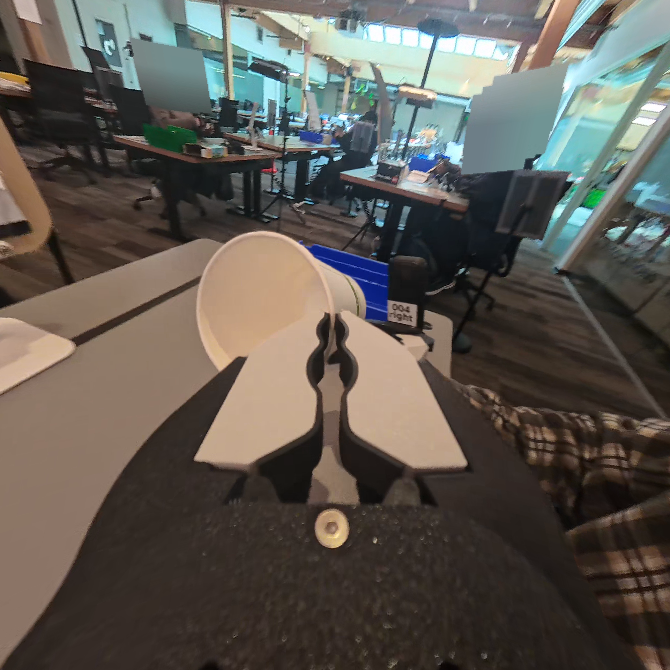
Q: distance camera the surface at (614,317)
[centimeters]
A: Roughly 269.0 centimeters.
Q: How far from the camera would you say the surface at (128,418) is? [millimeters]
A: Maybe 362 millimeters.
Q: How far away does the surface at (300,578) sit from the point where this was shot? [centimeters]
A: 4.3 centimeters.
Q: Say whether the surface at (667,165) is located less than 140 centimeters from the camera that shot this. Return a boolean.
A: False
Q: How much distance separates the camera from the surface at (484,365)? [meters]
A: About 1.813 meters from the camera.
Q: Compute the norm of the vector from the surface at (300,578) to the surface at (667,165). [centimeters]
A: It comes to 421.4 centimeters.
